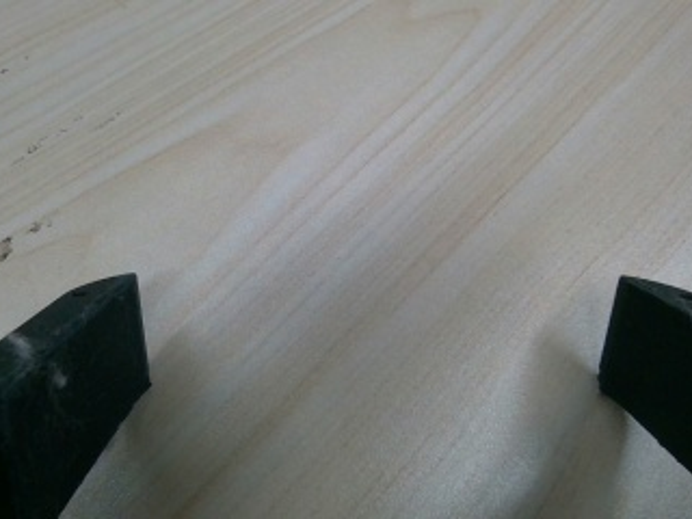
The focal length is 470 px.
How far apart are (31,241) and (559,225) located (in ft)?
0.42

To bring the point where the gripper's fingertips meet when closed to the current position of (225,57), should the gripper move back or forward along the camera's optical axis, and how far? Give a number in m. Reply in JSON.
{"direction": "forward", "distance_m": 0.028}

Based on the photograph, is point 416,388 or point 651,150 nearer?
point 416,388

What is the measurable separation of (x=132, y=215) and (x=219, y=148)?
2.9 centimetres

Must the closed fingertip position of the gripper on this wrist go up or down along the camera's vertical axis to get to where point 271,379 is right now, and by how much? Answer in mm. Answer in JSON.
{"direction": "down", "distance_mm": 18}

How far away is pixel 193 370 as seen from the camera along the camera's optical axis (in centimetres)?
9.7

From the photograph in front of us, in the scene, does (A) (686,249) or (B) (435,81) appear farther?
(B) (435,81)

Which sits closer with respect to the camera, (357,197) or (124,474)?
(124,474)

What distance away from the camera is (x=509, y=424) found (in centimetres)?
9.4

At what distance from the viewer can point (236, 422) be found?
93 mm

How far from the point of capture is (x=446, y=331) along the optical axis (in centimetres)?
10.2

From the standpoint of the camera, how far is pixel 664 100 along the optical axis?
13.5 cm

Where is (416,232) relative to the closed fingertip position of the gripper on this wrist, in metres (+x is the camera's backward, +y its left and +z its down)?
(-0.001, -0.010, -0.013)

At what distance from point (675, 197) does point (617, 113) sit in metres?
0.03

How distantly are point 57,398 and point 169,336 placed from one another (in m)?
0.04

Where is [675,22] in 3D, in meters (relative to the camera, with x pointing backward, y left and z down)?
(-0.151, -0.105, -0.075)

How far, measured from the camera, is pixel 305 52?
14.2cm

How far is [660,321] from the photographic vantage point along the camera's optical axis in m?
0.07

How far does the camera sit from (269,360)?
9.9cm

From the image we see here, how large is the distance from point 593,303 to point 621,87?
2.82 inches

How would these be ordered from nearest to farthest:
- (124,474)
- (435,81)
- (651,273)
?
(124,474) < (651,273) < (435,81)

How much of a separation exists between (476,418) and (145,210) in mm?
90

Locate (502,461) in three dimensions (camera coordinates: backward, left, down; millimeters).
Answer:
(-91, -30, 39)

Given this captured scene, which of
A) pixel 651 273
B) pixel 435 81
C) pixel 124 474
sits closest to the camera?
pixel 124 474

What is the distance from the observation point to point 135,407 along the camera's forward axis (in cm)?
9.3

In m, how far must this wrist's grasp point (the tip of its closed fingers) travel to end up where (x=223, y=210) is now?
0.04

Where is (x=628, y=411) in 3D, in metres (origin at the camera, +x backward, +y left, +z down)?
(-0.090, -0.053, 0.029)
